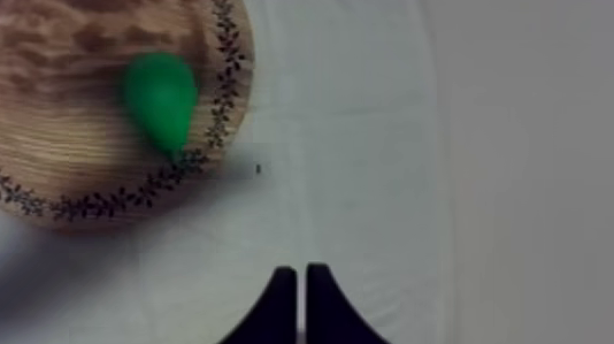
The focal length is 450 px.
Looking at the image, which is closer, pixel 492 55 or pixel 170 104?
pixel 170 104

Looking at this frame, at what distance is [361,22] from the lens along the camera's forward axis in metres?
0.47

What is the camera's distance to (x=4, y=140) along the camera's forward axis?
309 mm

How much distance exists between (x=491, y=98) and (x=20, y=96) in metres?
0.47

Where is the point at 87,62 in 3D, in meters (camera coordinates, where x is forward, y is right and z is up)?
(0.344, -0.189, 0.094)

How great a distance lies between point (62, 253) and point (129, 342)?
10.1cm

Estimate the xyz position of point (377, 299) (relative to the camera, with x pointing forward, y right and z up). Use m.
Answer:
(0.485, 0.079, -0.144)

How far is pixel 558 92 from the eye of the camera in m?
0.40

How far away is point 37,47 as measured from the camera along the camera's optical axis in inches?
12.68

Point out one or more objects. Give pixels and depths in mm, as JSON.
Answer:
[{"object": "board", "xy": [48, 97], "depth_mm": 329}, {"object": "pear", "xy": [162, 97], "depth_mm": 326}]

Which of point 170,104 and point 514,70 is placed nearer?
point 170,104

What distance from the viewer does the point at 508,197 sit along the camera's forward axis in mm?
462

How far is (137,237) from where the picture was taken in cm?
36.9

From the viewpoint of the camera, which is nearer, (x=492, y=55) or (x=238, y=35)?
(x=238, y=35)

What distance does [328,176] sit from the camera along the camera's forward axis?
0.45 m

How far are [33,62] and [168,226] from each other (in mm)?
188

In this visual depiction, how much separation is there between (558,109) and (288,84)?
276mm

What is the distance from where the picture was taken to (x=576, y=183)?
394 millimetres
